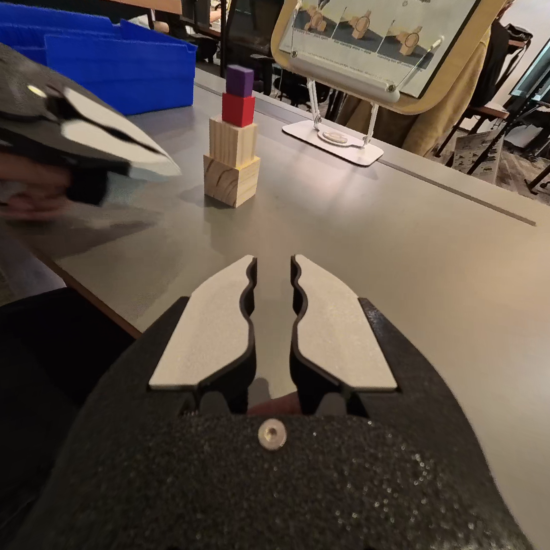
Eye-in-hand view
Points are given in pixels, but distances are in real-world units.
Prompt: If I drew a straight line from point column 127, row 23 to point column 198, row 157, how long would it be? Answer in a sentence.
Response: Going straight from point column 127, row 23 to point column 198, row 157 covers 16.7 inches.

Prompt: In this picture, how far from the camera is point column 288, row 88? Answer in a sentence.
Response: The camera depth at point column 288, row 88 is 98.1 inches.

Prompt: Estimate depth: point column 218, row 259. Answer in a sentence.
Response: Point column 218, row 259 sits 9.3 inches from the camera.

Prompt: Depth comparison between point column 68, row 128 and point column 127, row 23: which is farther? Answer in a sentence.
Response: In terms of distance to the camera, between point column 68, row 128 and point column 127, row 23 the larger belongs to point column 127, row 23.

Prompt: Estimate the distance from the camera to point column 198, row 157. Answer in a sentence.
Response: The estimated depth of point column 198, row 157 from the camera is 14.7 inches.

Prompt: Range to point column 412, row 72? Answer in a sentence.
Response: The camera depth at point column 412, row 72 is 14.8 inches.

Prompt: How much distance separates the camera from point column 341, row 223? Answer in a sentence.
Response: The distance from the camera to point column 341, row 223 comes out to 12.8 inches.

